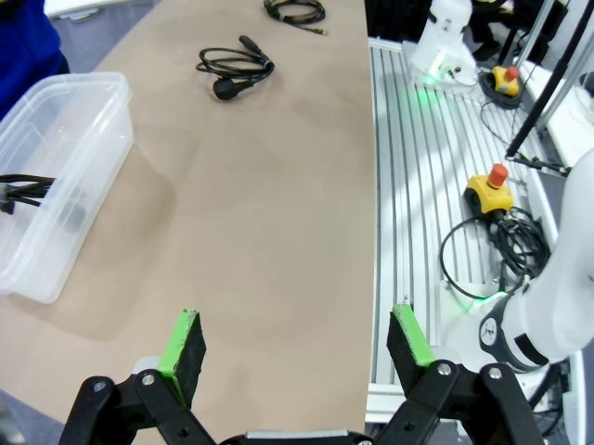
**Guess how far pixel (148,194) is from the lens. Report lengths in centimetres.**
43.6 cm

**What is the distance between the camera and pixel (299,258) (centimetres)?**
40.2 cm

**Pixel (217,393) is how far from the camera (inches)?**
12.5 in

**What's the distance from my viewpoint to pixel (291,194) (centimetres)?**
44.8 cm

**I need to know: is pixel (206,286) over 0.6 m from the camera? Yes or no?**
no

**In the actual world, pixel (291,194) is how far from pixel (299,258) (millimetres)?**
94 mm

